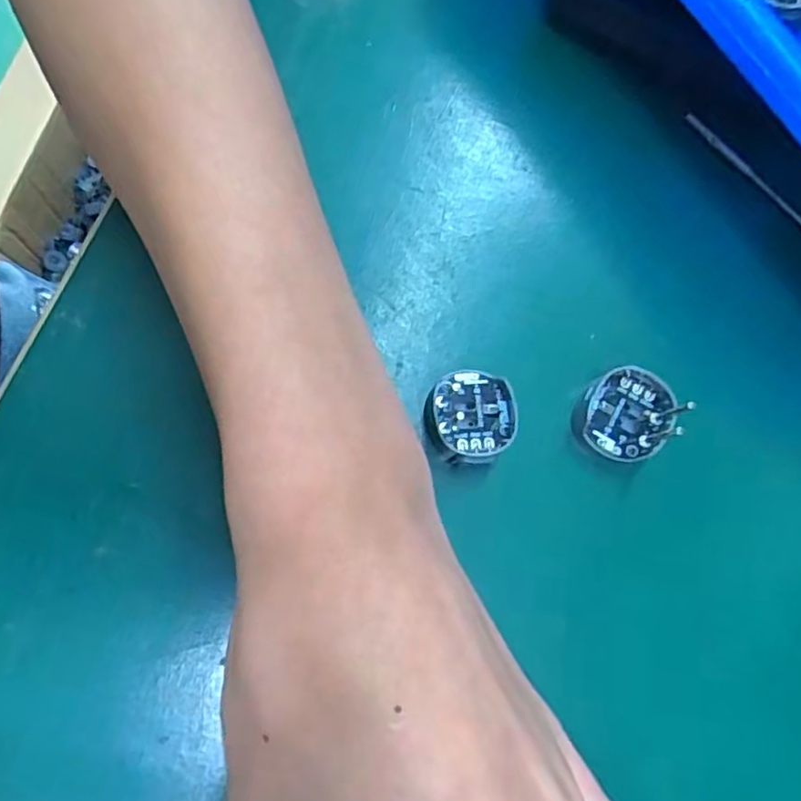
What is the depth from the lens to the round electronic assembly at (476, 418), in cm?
19.7
